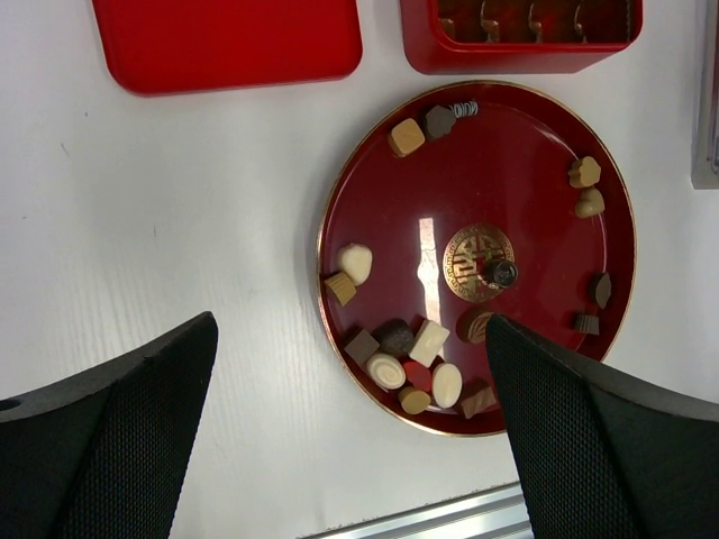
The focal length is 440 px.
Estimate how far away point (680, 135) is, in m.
0.44
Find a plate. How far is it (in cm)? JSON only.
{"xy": [490, 182], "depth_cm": 38.9}
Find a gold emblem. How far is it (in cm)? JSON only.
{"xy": [480, 244], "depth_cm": 39.1}
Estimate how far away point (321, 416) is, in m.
0.37
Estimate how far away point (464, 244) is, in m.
0.39
